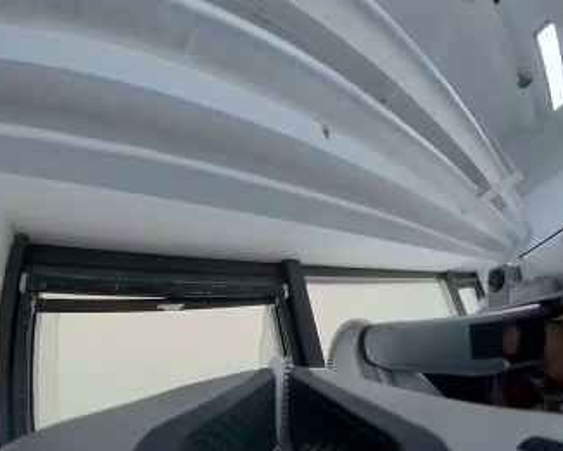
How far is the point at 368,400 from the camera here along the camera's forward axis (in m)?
0.069

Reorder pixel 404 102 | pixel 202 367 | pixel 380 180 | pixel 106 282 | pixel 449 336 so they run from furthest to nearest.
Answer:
pixel 404 102 → pixel 380 180 → pixel 202 367 → pixel 106 282 → pixel 449 336

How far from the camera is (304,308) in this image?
955 mm

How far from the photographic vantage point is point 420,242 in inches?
50.55

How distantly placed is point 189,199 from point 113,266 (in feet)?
1.147

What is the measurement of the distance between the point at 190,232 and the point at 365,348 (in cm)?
67.4

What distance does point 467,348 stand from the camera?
0.110m

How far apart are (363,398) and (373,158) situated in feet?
3.371

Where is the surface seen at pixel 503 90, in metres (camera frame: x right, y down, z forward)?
(2.468, -1.555, 2.244)

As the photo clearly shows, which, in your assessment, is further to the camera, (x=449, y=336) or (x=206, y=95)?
(x=206, y=95)

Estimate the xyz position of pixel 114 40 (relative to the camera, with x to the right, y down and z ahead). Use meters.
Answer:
(-0.322, -0.367, 0.403)

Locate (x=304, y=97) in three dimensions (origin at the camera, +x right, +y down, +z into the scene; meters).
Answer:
(0.060, -0.331, 0.640)

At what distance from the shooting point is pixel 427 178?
1.074 metres

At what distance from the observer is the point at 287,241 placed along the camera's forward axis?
89.6 centimetres

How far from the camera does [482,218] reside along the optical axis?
5.843 feet

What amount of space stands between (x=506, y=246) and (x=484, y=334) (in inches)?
157.17

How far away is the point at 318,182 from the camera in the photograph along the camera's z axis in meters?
1.017

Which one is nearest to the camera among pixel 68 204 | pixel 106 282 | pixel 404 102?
pixel 68 204

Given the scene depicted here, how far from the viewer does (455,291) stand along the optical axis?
1930 mm

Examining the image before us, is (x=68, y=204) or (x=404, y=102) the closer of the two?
(x=68, y=204)

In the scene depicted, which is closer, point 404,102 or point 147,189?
point 147,189

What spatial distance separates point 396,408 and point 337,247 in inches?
38.97

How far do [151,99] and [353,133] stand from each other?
0.580 meters
